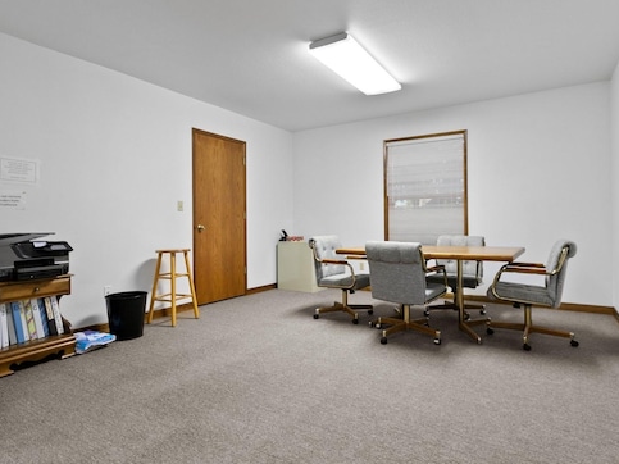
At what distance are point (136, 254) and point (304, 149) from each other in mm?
3383

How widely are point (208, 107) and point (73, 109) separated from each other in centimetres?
171

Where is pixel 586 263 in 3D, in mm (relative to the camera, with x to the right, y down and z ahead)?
(3271, 369, 4152)

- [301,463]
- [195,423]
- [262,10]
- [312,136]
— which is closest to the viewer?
[301,463]

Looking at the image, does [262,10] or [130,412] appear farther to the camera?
[262,10]

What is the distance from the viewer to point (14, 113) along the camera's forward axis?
3.19m

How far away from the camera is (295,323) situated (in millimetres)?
3914

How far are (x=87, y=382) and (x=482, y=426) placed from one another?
250cm

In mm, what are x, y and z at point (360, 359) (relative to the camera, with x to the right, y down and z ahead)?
(405, 994, 2837)

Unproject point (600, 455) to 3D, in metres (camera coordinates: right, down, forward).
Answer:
(1.31, 1.00, 1.59)

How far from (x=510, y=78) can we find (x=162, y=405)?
4.53m

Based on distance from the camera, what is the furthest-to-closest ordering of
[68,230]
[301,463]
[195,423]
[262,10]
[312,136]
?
[312,136]
[68,230]
[262,10]
[195,423]
[301,463]

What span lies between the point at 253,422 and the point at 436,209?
407 cm

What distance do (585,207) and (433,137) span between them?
207cm

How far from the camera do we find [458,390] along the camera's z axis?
2267 mm

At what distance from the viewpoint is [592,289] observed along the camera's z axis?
4134mm

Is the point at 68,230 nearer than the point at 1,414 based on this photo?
No

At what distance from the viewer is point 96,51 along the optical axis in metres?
3.45

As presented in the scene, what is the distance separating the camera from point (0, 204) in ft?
10.3

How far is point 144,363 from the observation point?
2.90m

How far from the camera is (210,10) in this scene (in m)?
2.75

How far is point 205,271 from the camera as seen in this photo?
16.1 feet

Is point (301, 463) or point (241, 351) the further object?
point (241, 351)
